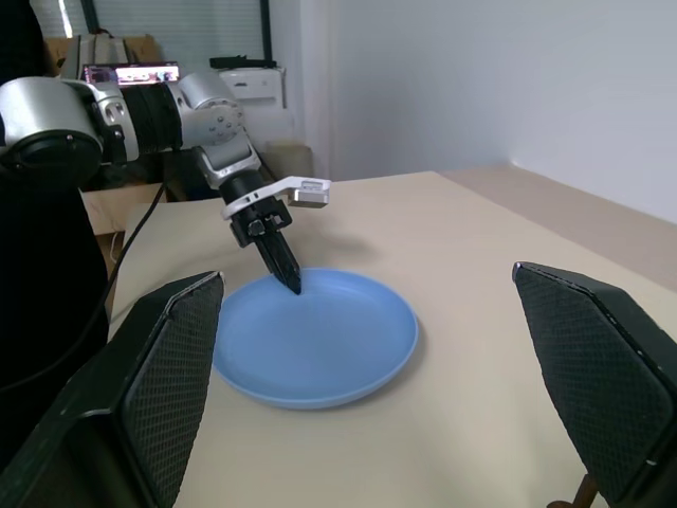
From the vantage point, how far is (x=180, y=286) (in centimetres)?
8.2

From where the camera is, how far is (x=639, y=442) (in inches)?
2.43

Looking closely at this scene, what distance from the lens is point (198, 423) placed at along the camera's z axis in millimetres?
80

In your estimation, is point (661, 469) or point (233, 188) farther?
point (233, 188)

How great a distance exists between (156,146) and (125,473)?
0.378 metres

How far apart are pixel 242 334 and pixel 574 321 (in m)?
0.343

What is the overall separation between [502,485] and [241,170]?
0.364 metres

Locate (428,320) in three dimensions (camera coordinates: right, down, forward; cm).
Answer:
(9.6, 6.6, 41.9)

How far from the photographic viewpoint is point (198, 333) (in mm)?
82

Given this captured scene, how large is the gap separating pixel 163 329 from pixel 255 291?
14.96 inches

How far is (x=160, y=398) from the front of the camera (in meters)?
0.065

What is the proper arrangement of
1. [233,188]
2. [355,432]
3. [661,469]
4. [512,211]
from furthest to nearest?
[512,211]
[233,188]
[355,432]
[661,469]

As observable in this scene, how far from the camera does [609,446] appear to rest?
0.068 meters

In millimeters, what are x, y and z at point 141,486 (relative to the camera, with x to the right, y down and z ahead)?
(-28, 34, 61)

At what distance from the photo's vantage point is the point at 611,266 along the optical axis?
51.2 cm

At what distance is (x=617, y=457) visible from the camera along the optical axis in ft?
0.219

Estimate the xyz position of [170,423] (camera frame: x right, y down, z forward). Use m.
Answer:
(-0.027, 0.028, 0.068)

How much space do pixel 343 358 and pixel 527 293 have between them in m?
0.274

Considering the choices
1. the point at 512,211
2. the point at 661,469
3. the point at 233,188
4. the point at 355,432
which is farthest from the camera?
the point at 512,211

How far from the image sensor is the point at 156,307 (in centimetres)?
7.2

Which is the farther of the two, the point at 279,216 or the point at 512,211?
the point at 512,211

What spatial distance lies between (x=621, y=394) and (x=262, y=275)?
455mm

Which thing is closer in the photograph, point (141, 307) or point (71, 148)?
point (141, 307)
